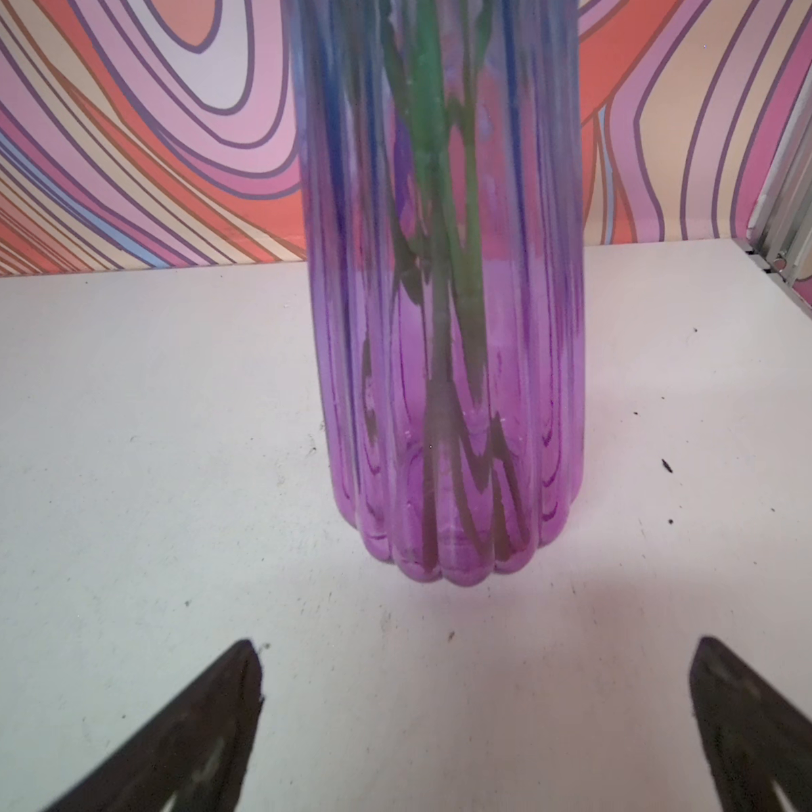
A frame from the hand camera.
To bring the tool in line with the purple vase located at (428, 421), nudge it left.
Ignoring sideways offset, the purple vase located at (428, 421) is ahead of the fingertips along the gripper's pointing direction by 2.5 inches.
